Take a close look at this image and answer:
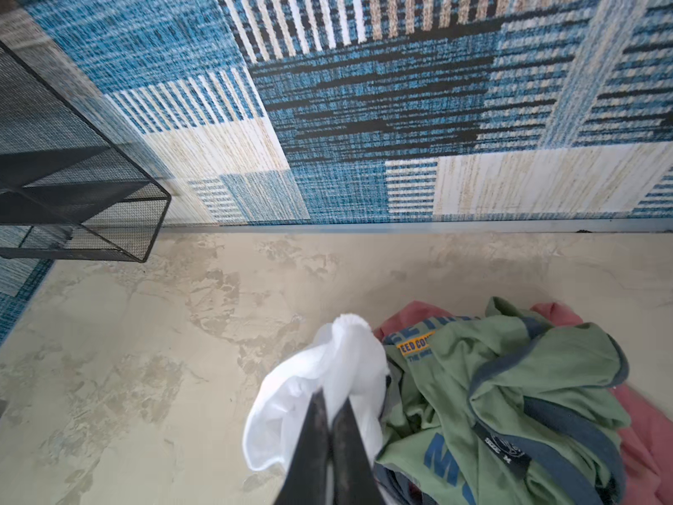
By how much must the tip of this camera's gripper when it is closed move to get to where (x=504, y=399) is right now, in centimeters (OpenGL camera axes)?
(13.3, -5.6, -12.8)

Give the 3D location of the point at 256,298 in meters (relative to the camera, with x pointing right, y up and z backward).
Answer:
(-0.129, -0.069, -0.454)

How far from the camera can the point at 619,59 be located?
0.862 feet

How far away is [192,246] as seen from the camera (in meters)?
0.539

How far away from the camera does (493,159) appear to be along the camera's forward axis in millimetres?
367

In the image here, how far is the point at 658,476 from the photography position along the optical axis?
0.258m

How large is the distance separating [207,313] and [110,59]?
0.339 meters

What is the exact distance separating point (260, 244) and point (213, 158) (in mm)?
152

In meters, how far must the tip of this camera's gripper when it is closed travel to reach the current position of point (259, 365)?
0.340

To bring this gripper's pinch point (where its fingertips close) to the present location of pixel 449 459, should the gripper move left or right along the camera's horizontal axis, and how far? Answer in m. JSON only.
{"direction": "right", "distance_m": 0.094}

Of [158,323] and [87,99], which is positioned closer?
[87,99]

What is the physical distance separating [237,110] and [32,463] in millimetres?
559

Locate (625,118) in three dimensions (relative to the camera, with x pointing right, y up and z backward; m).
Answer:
(0.301, 0.131, -0.303)

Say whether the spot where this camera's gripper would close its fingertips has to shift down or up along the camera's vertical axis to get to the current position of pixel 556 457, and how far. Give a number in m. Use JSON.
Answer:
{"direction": "down", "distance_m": 0.086}

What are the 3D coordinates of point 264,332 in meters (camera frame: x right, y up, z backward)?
(-0.109, -0.112, -0.424)

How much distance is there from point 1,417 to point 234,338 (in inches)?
16.39

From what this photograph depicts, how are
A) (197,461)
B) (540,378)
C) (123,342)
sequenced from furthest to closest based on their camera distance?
(123,342) → (197,461) → (540,378)

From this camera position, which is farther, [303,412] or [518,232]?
[518,232]

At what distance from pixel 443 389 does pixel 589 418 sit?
10.6 cm

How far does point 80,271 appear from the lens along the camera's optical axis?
0.577m

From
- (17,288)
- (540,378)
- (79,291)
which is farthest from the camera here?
(17,288)

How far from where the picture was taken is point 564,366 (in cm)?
22.4

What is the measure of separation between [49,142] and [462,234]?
2.177 feet

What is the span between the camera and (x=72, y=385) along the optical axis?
0.451m

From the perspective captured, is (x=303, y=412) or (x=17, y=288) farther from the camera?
(x=17, y=288)

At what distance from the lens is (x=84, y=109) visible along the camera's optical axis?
387 mm

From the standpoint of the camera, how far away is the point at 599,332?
238 mm
